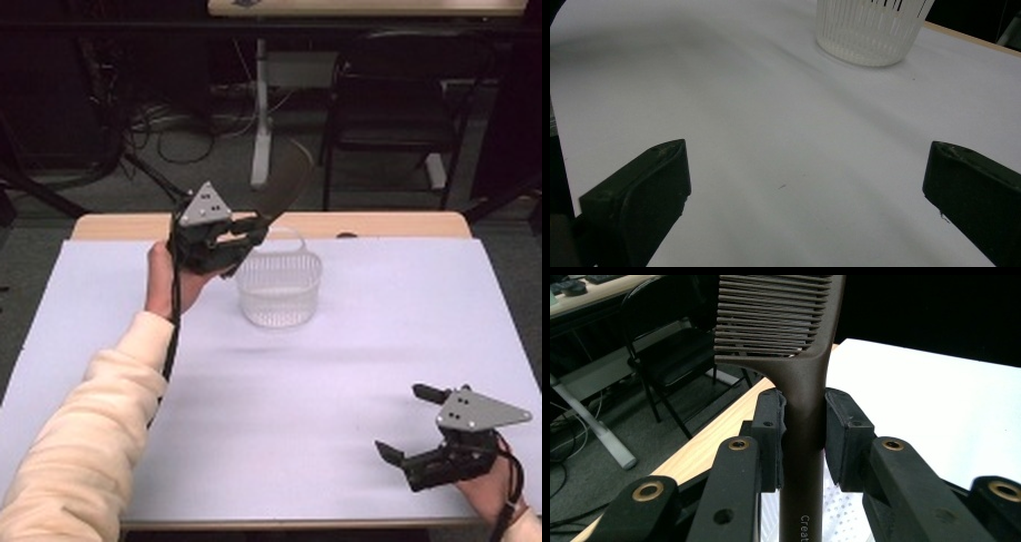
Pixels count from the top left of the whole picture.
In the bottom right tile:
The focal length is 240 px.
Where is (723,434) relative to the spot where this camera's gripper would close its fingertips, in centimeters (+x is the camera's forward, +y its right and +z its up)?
(29.3, -11.4, -4.1)

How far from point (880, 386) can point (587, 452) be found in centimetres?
160.6

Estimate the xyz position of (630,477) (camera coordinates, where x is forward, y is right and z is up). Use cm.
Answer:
(117.7, -76.3, -34.0)

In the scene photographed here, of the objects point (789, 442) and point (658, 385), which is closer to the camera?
point (789, 442)

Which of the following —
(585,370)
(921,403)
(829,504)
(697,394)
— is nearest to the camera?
(829,504)

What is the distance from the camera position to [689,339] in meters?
1.197

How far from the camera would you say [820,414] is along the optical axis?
0.101 m

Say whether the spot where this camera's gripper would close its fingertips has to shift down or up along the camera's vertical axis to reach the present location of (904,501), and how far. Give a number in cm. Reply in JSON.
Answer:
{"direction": "down", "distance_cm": 1.9}

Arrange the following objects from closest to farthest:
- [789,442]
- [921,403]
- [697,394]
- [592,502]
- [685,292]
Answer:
[789,442]
[921,403]
[685,292]
[592,502]
[697,394]

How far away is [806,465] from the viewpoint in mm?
100

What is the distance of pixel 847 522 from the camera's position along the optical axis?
0.250 meters

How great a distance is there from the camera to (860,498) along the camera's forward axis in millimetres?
268

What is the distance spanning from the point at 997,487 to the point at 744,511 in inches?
2.48

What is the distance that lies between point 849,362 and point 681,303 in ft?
2.561

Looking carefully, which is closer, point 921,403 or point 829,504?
point 829,504

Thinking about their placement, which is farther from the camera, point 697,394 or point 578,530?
point 697,394

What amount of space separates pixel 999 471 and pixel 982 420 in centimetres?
8.3

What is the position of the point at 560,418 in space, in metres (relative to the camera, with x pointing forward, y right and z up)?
(1.509, -1.419, -0.064)

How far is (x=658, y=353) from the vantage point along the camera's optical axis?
1127 millimetres

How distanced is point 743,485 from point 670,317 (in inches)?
41.12

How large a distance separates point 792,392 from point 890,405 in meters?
0.318

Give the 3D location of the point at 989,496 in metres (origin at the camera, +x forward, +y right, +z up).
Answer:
(0.058, 0.049, -0.021)

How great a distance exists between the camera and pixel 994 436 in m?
0.307

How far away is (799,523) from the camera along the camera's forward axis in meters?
0.102

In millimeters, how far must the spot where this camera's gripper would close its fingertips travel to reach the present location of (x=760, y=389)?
382

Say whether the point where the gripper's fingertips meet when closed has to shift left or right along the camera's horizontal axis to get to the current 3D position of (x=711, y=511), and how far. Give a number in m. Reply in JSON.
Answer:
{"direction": "left", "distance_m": 0.025}

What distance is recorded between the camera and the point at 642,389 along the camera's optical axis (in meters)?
1.759
